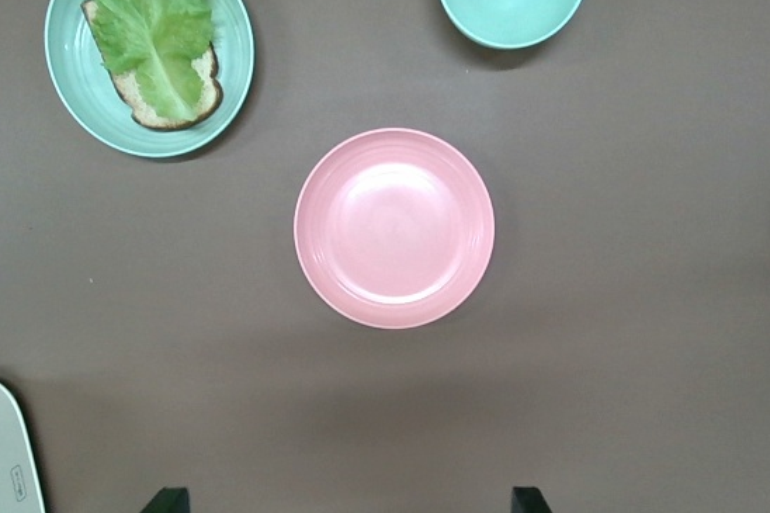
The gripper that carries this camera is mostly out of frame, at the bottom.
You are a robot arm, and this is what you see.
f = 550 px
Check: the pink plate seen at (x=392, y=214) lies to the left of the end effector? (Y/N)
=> N.
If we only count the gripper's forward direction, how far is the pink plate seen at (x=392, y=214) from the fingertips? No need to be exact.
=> Something like 16 inches.
